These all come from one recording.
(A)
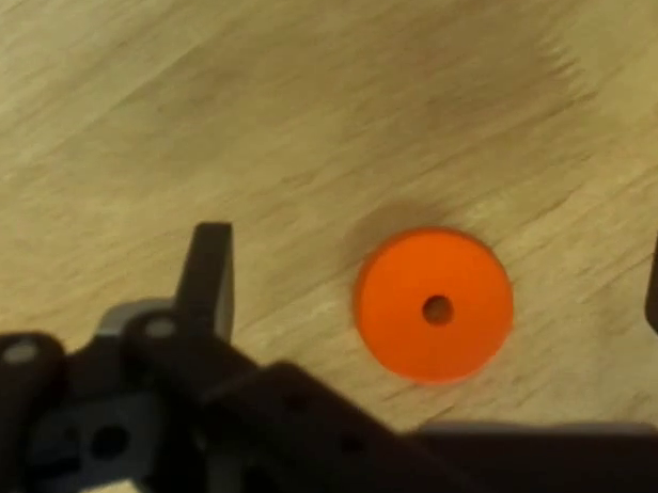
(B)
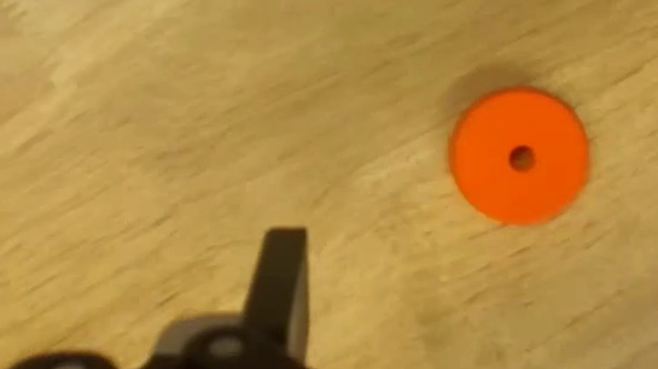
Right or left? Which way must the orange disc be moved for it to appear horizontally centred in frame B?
Left.
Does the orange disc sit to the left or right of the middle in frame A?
Right.
